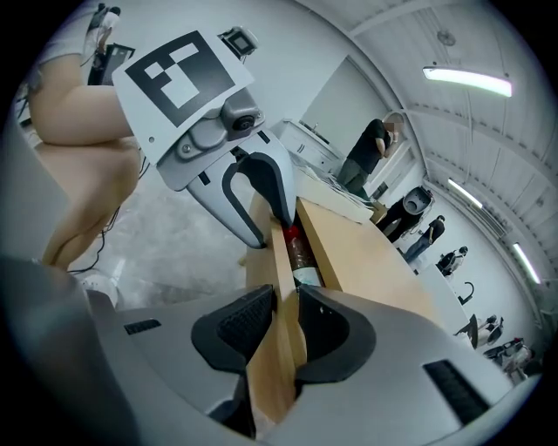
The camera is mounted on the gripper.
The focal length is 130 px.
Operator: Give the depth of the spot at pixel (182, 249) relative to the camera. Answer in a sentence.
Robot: The photo places the spot at pixel (182, 249) at a depth of 45.5 centimetres.
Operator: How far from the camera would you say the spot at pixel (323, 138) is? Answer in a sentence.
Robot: The distance between the lens and the spot at pixel (323, 138) is 225.3 centimetres.
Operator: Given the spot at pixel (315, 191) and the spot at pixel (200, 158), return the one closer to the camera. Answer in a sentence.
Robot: Looking at the spot at pixel (315, 191) and the spot at pixel (200, 158), what sits nearer the lens is the spot at pixel (200, 158).
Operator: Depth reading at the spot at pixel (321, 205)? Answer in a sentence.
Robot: Along the camera's viewing axis, the spot at pixel (321, 205) is 22.7 centimetres out.
